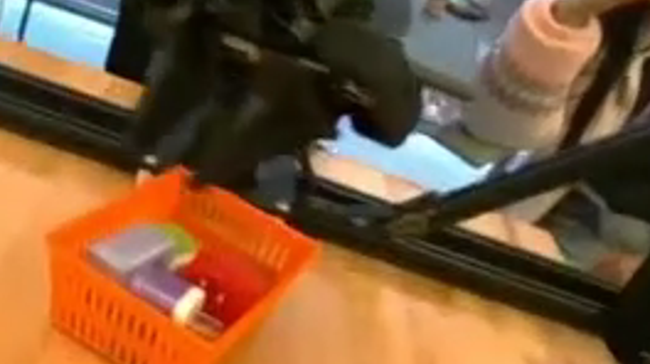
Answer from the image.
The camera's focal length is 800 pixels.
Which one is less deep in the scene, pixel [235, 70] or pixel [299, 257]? Pixel [235, 70] is the nearer one.
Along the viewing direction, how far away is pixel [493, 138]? Depth: 107.6 centimetres.
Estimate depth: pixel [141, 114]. 42.7 centimetres, roughly.
